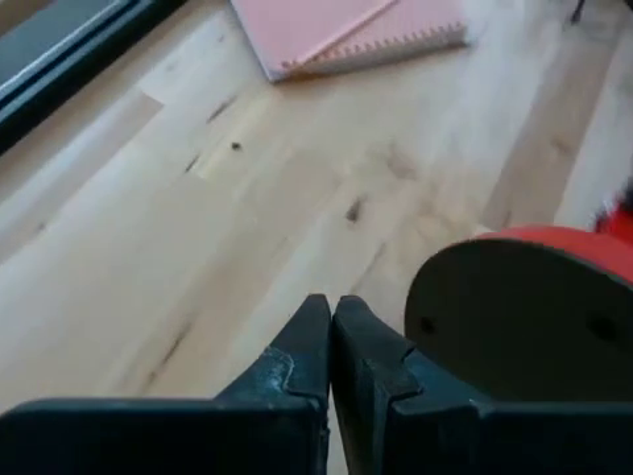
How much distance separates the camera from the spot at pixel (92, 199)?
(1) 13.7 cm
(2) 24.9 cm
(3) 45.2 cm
(2) 24.9 cm
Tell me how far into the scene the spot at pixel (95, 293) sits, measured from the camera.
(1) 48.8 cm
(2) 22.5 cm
(2) 22.5 cm
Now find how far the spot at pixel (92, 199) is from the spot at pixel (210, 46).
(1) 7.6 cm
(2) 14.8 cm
(2) 14.8 cm
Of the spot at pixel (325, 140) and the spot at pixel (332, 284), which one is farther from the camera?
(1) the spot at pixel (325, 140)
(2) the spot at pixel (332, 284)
(1) the spot at pixel (325, 140)
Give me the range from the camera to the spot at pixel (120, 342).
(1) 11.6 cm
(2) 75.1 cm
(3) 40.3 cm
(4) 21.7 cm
(4) 21.7 cm
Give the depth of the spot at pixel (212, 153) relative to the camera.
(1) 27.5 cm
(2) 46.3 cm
(1) 27.5 cm
